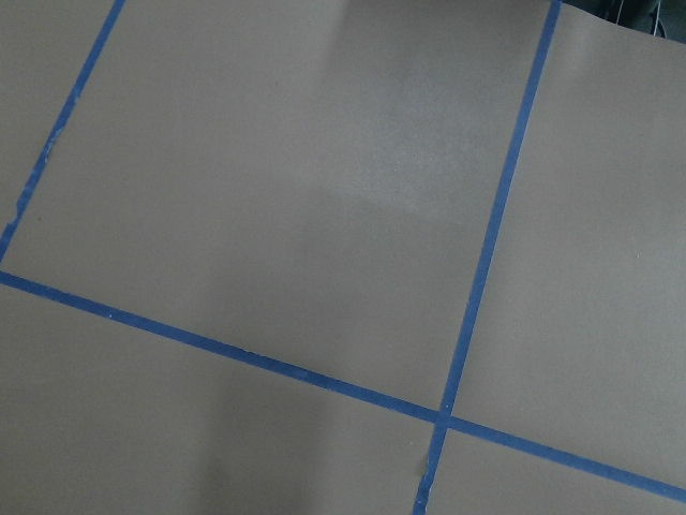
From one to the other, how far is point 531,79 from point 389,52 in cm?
13.5

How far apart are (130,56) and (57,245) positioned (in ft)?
0.62

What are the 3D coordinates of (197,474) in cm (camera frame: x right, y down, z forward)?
(-11.6, 17.3, 39.1)

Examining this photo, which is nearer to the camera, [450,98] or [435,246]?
[435,246]

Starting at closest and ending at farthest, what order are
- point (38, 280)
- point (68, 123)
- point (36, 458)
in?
point (36, 458)
point (38, 280)
point (68, 123)

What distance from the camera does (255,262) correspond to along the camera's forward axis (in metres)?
0.43

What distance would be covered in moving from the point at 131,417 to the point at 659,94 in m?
0.55

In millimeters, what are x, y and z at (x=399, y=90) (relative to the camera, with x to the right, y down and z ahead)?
(51, -153, 461)

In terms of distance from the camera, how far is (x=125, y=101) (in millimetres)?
456

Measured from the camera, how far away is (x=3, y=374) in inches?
15.92

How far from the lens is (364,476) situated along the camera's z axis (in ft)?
1.29

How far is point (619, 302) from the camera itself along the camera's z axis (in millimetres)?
422

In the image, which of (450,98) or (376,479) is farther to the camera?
(450,98)

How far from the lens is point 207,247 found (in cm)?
42.8

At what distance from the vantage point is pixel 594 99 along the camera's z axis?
0.46m

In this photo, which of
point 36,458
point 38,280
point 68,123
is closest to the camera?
point 36,458

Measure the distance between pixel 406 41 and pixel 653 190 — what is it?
263 mm

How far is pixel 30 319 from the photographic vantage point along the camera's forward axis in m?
0.41

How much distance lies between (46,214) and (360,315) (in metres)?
0.29

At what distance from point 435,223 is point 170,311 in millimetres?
239

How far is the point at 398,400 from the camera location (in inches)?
15.91

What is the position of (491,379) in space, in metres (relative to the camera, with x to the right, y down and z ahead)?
(0.121, 0.102, 0.408)
